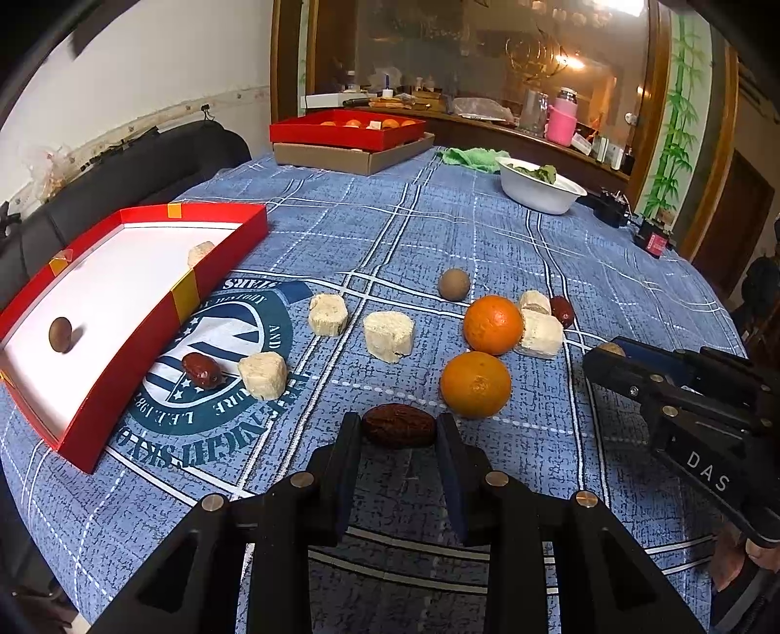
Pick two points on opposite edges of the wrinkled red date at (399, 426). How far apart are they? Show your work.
True size ≈ 1.8 cm
Edges: (397, 403), (401, 448)
Apparent size = √((401 − 397)² + (448 − 403)²) = 45 px
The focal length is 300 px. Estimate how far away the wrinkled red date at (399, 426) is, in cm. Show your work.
Depth = focal length × true size ÷ apparent size = 300 × 1.8 ÷ 45 = 12.0 cm
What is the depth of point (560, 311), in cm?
19.0
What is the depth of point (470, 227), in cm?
28.8
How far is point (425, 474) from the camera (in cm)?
12.1
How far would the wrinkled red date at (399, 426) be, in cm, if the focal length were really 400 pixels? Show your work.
Depth = focal length × true size ÷ apparent size = 400 × 1.8 ÷ 45 = 16.0 cm
